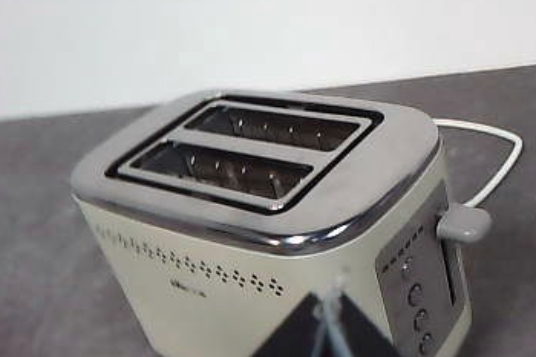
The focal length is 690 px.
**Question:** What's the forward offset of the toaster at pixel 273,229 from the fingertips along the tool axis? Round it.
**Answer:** 22 centimeters in the pointing direction.

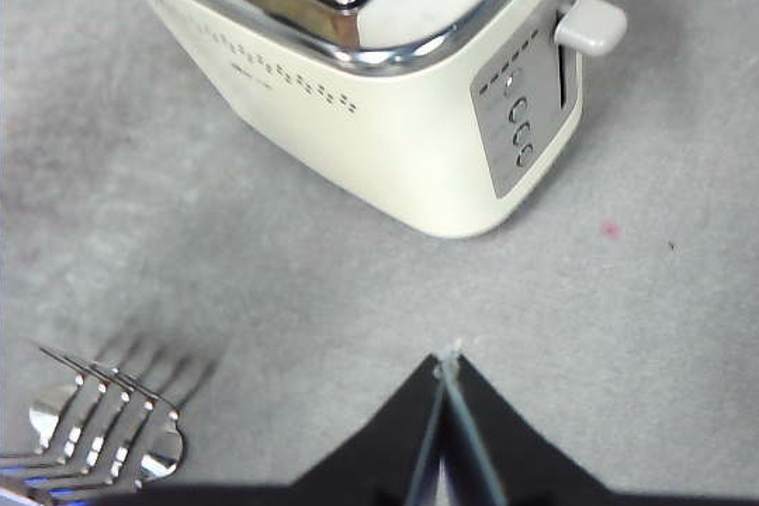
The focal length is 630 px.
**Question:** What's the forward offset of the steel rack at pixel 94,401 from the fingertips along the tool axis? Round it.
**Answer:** 23 centimeters in the pointing direction.

